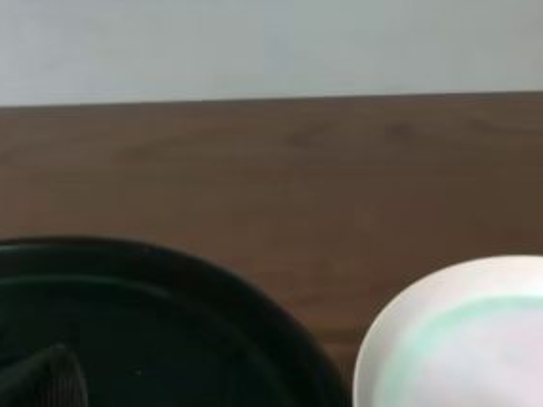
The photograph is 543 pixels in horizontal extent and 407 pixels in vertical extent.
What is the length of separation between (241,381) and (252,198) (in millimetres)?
175

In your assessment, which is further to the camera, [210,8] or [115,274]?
[210,8]

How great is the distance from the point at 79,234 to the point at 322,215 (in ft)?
0.54

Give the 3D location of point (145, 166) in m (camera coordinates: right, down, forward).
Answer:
(-0.098, -0.031, 0.520)

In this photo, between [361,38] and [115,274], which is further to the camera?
[361,38]

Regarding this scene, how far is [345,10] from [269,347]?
351 mm

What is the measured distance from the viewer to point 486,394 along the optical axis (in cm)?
29.5

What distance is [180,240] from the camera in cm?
43.3

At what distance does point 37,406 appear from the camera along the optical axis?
3.59 inches

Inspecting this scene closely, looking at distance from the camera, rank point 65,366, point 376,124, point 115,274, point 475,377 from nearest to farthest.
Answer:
point 65,366, point 475,377, point 115,274, point 376,124

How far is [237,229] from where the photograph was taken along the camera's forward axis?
43.8 centimetres

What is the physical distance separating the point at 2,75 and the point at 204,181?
0.843 feet

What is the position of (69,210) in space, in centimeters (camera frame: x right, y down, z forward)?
(-14.1, 0.4, 47.4)

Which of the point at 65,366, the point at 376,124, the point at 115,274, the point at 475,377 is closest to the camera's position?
the point at 65,366

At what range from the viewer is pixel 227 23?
0.58 metres

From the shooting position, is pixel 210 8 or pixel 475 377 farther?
pixel 210 8

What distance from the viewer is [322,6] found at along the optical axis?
0.56 meters

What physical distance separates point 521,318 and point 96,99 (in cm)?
45.9

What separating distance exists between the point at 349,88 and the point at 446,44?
0.343 feet

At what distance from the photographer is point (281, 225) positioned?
0.44 meters

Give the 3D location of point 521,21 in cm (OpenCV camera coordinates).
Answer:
(23.9, -17.5, 55.7)

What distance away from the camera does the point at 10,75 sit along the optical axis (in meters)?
0.62

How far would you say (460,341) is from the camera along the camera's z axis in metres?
0.32
